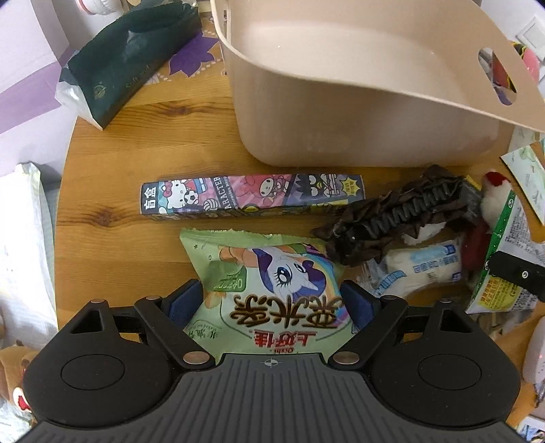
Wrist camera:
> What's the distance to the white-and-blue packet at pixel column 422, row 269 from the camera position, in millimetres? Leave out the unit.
180
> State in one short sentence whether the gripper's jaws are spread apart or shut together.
The gripper's jaws are spread apart.
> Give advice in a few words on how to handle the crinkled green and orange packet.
Grip gently to avoid crushing it.
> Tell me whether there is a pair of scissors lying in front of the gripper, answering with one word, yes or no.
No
